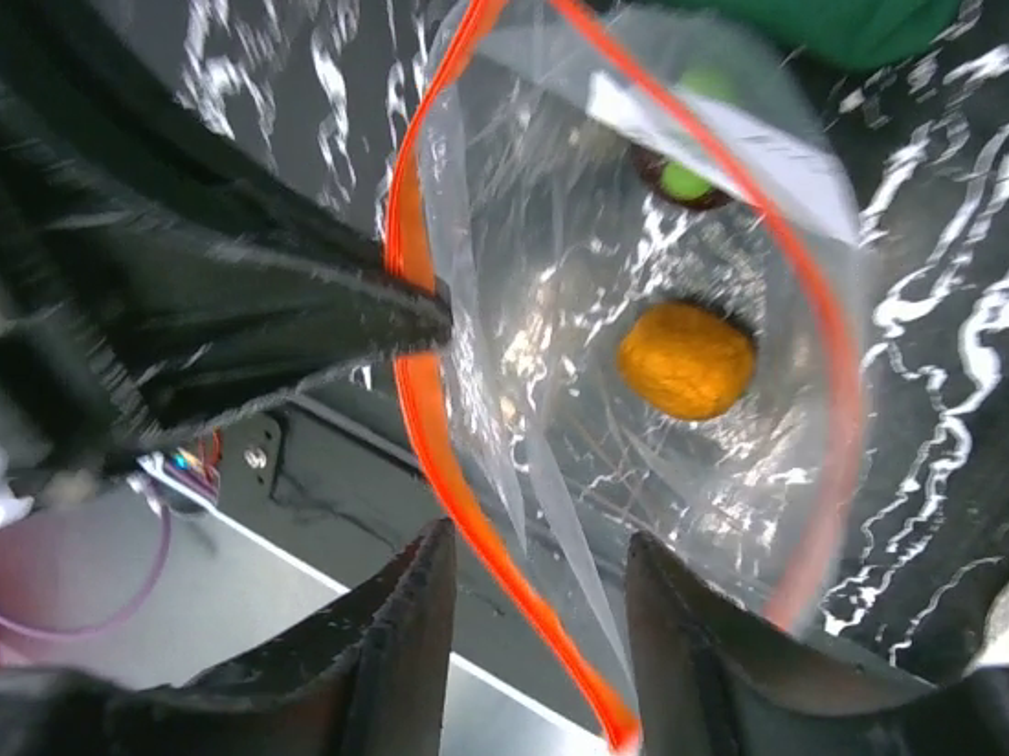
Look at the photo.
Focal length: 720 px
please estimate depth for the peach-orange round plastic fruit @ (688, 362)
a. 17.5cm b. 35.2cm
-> b. 35.2cm
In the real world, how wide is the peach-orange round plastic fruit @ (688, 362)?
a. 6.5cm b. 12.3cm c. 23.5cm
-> a. 6.5cm
